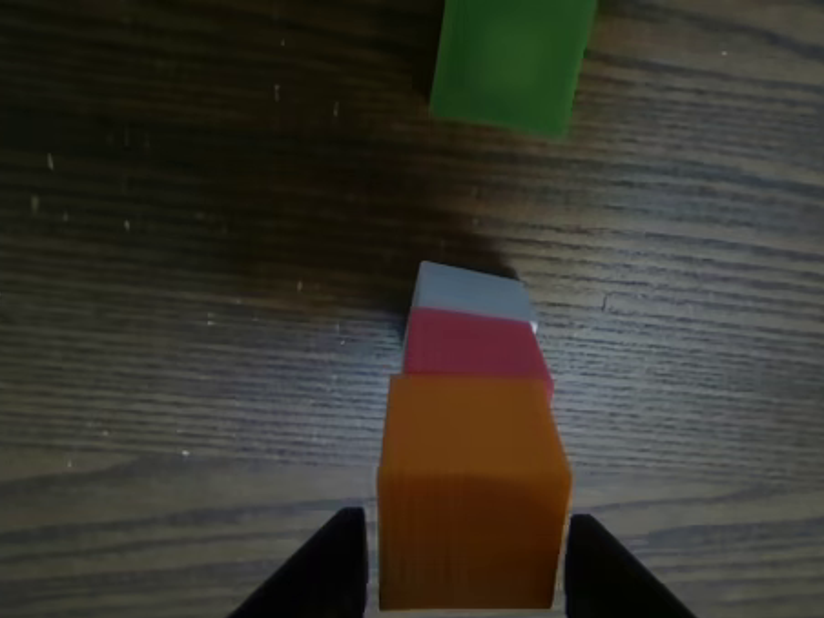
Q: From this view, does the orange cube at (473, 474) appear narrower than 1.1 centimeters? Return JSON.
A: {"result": false}
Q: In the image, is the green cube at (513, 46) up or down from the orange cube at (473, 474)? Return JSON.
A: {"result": "up"}
